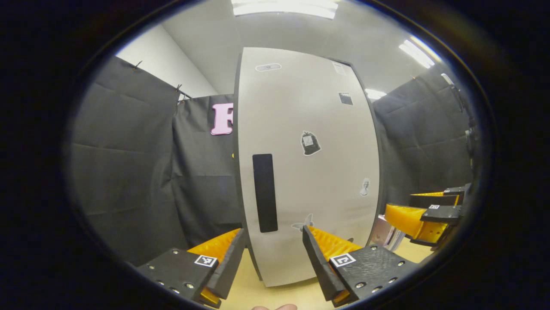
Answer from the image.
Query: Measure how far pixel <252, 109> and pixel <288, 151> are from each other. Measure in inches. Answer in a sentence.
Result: The 3D distance between pixel <252, 109> and pixel <288, 151> comes to 2.9 in.
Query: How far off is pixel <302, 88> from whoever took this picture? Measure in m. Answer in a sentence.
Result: The depth of pixel <302, 88> is 0.172 m.
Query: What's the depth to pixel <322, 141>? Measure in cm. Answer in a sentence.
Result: The estimated depth of pixel <322, 141> from the camera is 17.0 cm.
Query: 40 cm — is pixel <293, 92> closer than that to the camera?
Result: Yes.
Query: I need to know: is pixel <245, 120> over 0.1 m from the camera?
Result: Yes.
